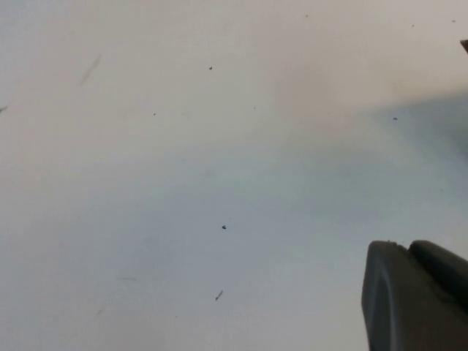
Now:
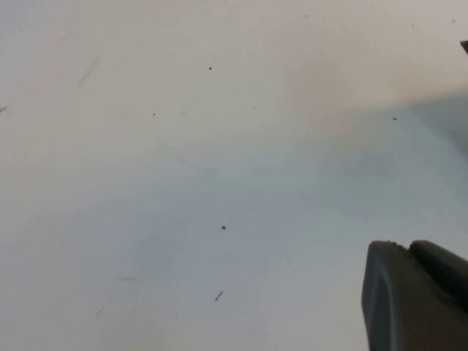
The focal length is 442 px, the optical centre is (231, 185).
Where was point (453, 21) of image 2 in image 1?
[453, 22]
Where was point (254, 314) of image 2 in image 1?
[252, 314]
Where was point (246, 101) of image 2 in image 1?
[246, 101]
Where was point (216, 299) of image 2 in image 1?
[215, 299]
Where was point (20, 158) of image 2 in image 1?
[20, 158]
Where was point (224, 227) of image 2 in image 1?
[224, 227]
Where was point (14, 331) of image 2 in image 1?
[14, 330]
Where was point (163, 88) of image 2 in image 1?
[163, 89]
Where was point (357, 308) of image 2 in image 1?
[355, 309]
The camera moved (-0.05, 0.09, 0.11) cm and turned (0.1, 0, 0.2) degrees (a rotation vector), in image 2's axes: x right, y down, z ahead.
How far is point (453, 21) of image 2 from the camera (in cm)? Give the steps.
Match in image 1: (453, 22)
Lens distortion: small
Corrected for the turn = (453, 22) rotated by (-0.1, 0, -0.2) degrees = (452, 22)
Shift in x = 452 - 453 = -1 px, too small to triangulate
Depth by eye ≈ 40.0 cm
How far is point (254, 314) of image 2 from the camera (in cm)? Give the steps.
Match in image 1: (252, 314)
Lens distortion: small
Corrected for the turn = (252, 314) rotated by (-0.1, 0, -0.2) degrees = (252, 315)
Shift in x = 252 - 254 = -2 px, too small to triangulate
Depth by eye ≈ 22.6 cm
